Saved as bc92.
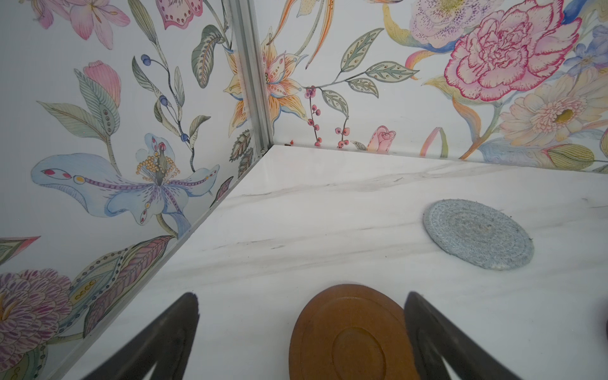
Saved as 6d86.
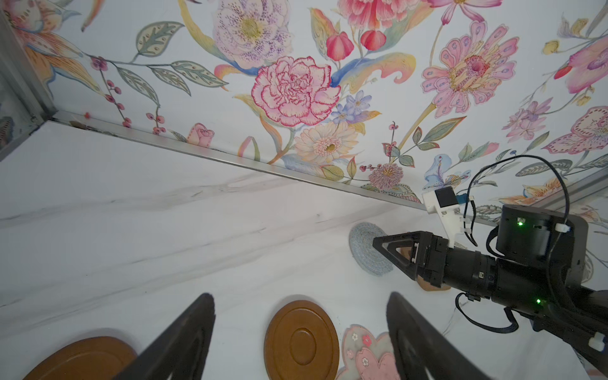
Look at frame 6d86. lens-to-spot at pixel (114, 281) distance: 278 mm.
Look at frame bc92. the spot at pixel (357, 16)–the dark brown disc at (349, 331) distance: 441 mm.
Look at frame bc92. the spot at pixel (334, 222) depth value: 291 mm.
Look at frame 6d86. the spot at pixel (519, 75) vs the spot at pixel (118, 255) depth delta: 75 mm.
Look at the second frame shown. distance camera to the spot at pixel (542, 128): 448 mm.
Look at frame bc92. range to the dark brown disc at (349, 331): 179 mm.
